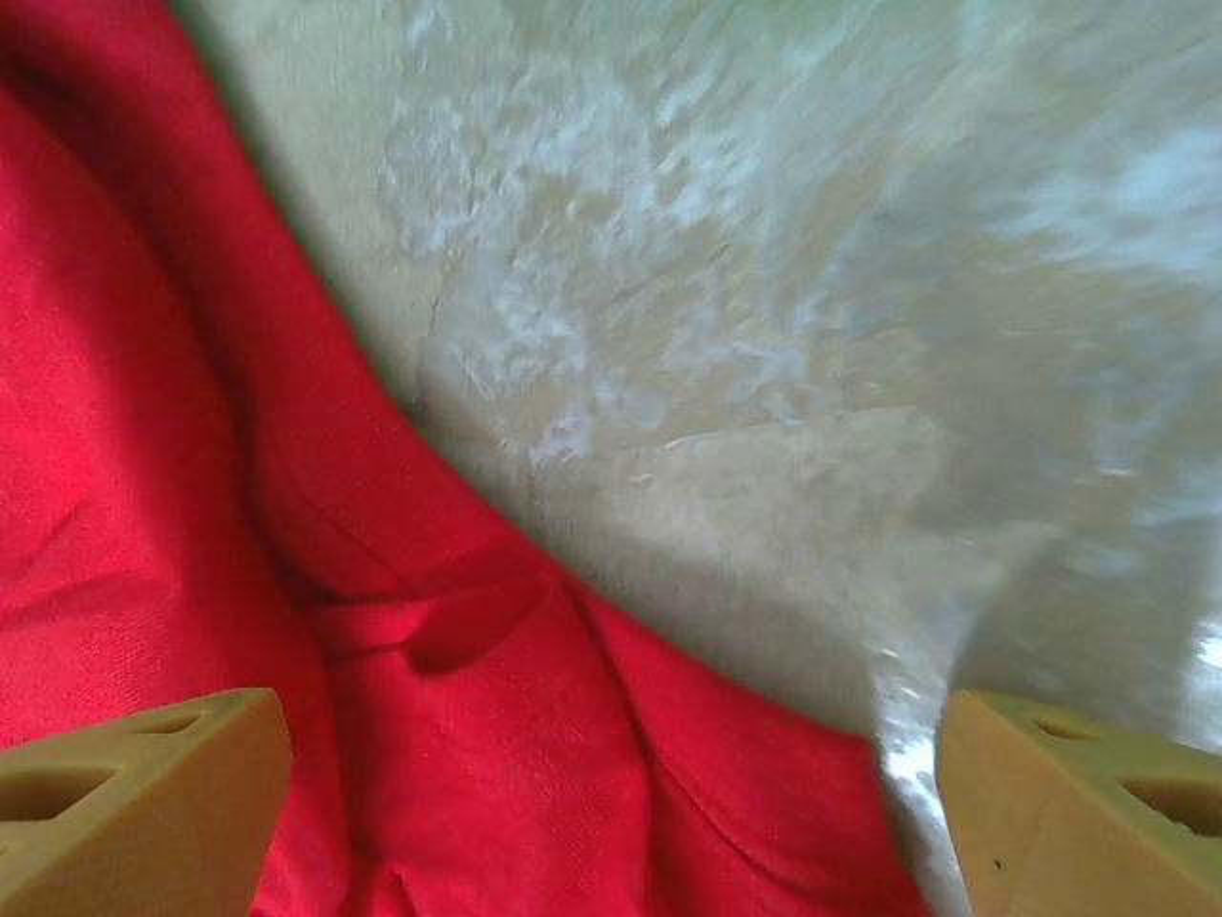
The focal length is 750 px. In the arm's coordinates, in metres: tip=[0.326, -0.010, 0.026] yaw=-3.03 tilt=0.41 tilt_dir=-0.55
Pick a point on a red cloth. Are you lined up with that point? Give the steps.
Red cloth: pixel (226, 514)
Spot straight below the gripper: (637, 683)
Error right in the picture ≈ -0.060 m
Error up in the picture ≈ 0.021 m
Picture right, in the arm's axes = (cos(yaw), sin(yaw)) = (cos(-3.03), sin(-3.03)) = (-0.994, -0.111)
Picture up, in the arm's axes = (-sin(yaw), cos(yaw)) = (0.111, -0.994)
Move = error right · picture right + error up · picture up = -0.060 · (-0.994, -0.111) + 0.021 · (0.111, -0.994) = (0.062, -0.014) m
Target = tip + move = (0.326, -0.010) + (0.062, -0.014) = (0.388, -0.024) m
Distance to move = √(0.062² + (-0.014)²) = 0.064 m
Lined up (within 0.02 m)? 0.064 ≥ 0.02, so no
